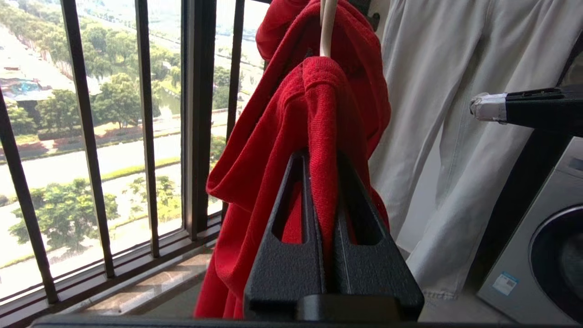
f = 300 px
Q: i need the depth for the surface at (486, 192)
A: 653 millimetres
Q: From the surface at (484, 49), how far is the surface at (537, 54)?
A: 91 millimetres
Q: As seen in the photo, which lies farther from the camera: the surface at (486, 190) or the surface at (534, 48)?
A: the surface at (486, 190)
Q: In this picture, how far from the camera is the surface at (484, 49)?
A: 587 millimetres
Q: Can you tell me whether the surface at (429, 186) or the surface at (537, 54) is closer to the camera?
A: the surface at (537, 54)
